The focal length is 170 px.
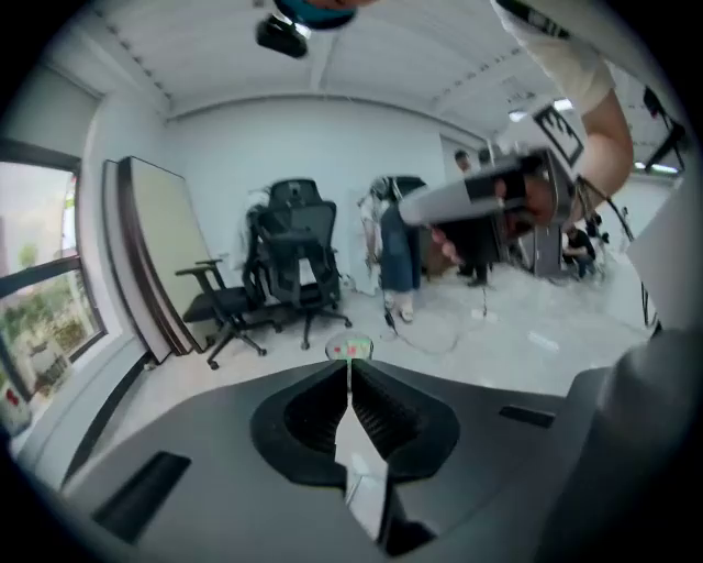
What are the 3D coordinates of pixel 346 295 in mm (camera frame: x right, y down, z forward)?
(-40, 195, 2171)

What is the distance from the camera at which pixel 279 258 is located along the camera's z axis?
1136 millimetres

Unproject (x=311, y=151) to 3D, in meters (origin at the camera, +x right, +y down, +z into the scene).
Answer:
(-0.516, -1.750, 1.885)

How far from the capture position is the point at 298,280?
111.6 cm

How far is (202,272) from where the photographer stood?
0.850m

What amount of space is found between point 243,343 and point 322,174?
223.0 centimetres

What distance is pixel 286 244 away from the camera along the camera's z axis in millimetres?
1104

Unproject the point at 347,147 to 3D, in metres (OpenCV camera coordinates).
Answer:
(-0.027, -1.887, 1.995)

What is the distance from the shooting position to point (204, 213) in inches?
66.27

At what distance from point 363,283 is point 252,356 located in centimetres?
152.4

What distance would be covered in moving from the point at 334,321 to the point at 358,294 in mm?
680

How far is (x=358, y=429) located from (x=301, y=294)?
883 mm

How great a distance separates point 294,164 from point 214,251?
5.161 feet

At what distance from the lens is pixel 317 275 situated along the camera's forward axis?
3.860 ft

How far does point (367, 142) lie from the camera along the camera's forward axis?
6.672 feet

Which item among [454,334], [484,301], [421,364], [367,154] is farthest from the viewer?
[367,154]

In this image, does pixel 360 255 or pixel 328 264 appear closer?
pixel 328 264

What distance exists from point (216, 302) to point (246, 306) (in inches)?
9.07

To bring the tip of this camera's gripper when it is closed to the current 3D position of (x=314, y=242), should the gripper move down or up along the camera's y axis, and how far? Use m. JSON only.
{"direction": "up", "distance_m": 0.330}

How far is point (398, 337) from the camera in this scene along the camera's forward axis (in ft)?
4.064

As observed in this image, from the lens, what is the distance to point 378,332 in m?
1.329

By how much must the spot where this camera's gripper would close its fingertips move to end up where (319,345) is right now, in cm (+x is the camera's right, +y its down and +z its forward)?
(-25.0, 46.5, 114.4)

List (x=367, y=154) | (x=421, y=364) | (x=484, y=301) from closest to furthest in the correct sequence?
(x=421, y=364)
(x=484, y=301)
(x=367, y=154)

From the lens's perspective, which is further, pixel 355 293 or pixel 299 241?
pixel 355 293

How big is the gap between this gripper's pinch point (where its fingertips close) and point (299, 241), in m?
1.126

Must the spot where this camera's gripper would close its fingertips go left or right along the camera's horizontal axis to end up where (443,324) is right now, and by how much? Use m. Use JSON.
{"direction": "right", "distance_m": 0.788}

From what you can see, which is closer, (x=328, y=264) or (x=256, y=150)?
(x=328, y=264)
